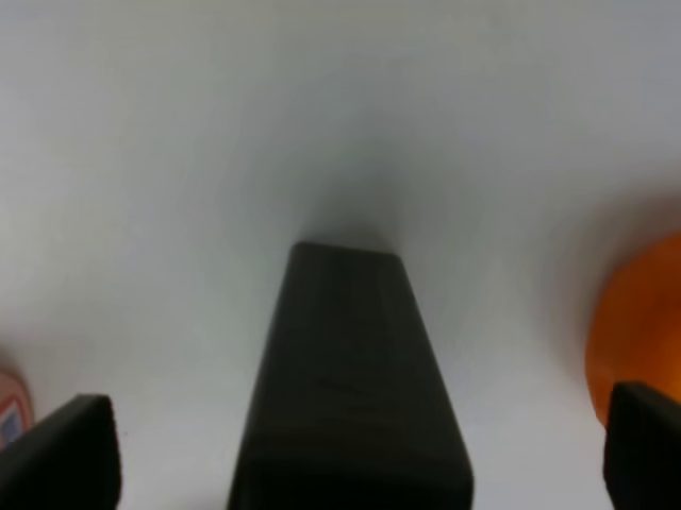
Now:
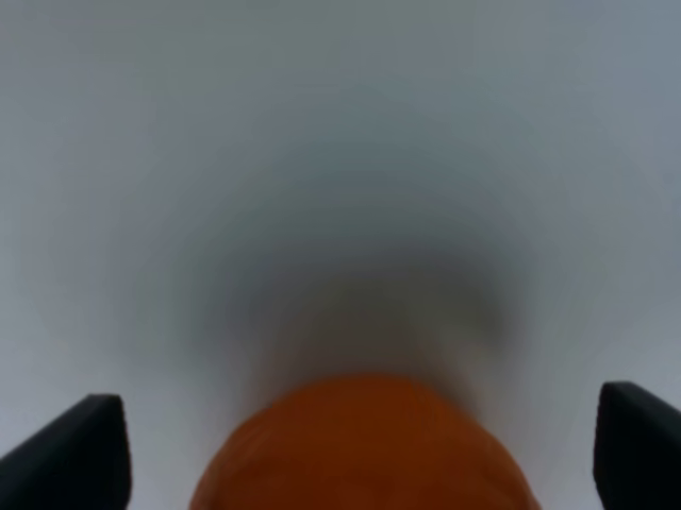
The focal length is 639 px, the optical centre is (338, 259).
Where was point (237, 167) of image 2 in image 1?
[653, 51]
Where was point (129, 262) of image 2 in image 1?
[548, 116]
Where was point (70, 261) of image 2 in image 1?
[504, 108]
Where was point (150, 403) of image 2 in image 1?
[531, 235]
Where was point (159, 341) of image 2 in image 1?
[552, 185]
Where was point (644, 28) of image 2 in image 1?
out of view
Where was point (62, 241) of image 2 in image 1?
[503, 91]
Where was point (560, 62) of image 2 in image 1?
out of view
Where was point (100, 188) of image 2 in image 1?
[544, 51]
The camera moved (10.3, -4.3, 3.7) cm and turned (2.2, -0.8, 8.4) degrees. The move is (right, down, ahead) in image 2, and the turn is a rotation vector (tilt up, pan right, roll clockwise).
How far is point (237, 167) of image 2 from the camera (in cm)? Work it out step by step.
In image 1: (653, 51)
Lens distortion: small
Corrected for the turn = (653, 51) rotated by (-2.2, 0.8, -8.4) degrees = (628, 33)
Parallax in x = 628 - 237 = 391 px
Pixels from centre = 628 - 338 = 290 px
Depth = (focal length * move right - pixels from centre * move ahead) / parallax = (639 * 10.3 - 290 * 3.7) / 391 = (6581.7 - 1073) / 391 = 5508.7 / 391 = 14.1 cm
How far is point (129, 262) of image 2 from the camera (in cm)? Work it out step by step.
In image 1: (548, 116)
Lens distortion: small
Corrected for the turn = (548, 116) rotated by (-2.2, 0.8, -8.4) degrees = (535, 111)
Parallax in x = 535 - 129 = 406 px
Pixels from centre = 535 - 338 = 197 px
Depth = (focal length * move right - pixels from centre * move ahead) / parallax = (639 * 10.3 - 197 * 3.7) / 406 = (6581.7 - 728.9) / 406 = 5852.8 / 406 = 14.4 cm
